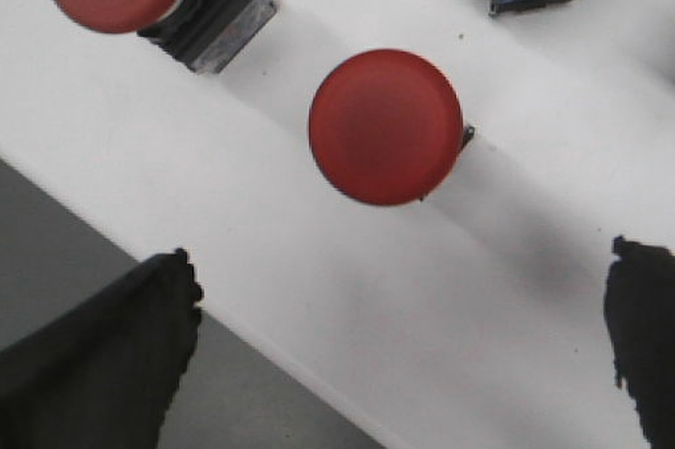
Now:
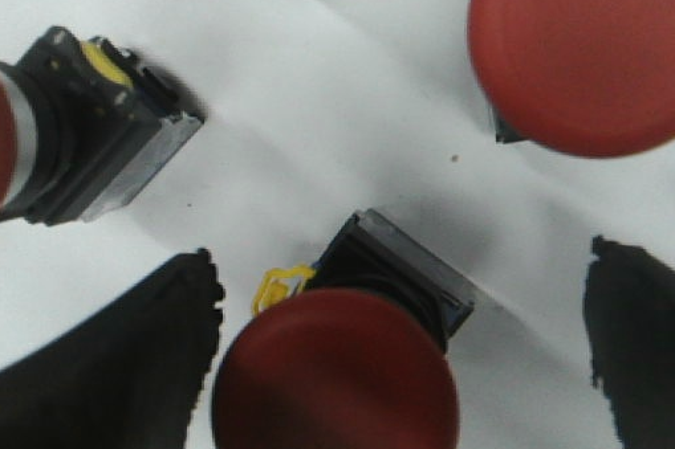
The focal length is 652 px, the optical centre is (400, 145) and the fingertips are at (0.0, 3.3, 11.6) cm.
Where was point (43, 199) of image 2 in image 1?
[181, 29]
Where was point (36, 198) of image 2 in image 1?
[179, 24]
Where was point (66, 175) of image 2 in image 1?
[198, 13]
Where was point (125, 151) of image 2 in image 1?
[234, 6]
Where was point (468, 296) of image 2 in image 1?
[470, 128]
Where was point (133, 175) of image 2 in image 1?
[228, 42]
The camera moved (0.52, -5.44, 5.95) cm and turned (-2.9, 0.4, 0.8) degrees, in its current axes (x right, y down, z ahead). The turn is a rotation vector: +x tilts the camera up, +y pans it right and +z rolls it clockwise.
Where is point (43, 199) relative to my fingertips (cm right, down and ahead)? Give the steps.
Same point in image 1: (181, 29)
Lens distortion: small
Corrected for the turn = (181, 29) rotated by (2.9, -0.4, -0.8) degrees = (172, -3)
Shift in y = -3 − 199 = -202 px
Pixels from centre = -3 − 145 = -148 px
Depth = (focal length × move down − pixels from centre × move ahead) ÷ shift = (652 × (-5.44) − (-148) × 5.95) ÷ (-202) = (-3546.88 − (-880.6)) ÷ (-202) = -2666.28 ÷ (-202) = 13.2 cm
Right of the camera = (x − centre x) × depth ÷ focal length = (43 − 400) × 13.2 ÷ 652 = -7.2 cm
Down from the camera = (y − centre y) × depth ÷ focal length = (199 − 145) × 13.2 ÷ 652 = 1.1 cm
Offset = (right, down, depth) − fingertips = (-7.2, 1.1, 13.2) − (0.0, 3.3, 11.6) = (-7.2, -2.2, 1.6) cm
Between the fingers? no
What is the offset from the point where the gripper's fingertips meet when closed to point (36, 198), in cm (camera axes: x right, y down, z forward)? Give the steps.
Same point in image 1: (179, 24)
Lens distortion: small
Corrected for the turn = (179, 24) rotated by (2.9, -0.4, -0.8) degrees = (170, -8)
Shift in y = -8 − 198 = -206 px
Pixels from centre = -8 − 145 = -153 px
Depth = (focal length × move down − pixels from centre × move ahead) ÷ shift = (652 × (-5.44) − (-153) × 5.95) ÷ (-206) = (-3546.88 − (-910.35)) ÷ (-206) = -2636.53 ÷ (-206) = 12.8 cm
Right of the camera = (x − centre x) × depth ÷ focal length = (36 − 400) × 12.8 ÷ 652 = -7.1 cm
Down from the camera = (y − centre y) × depth ÷ focal length = (198 − 145) × 12.8 ÷ 652 = 1.0 cm
Offset = (right, down, depth) − fingertips = (-7.1, 1.0, 12.8) − (0.0, 3.3, 11.6) = (-7.1, -2.3, 1.2) cm
Between the fingers? no
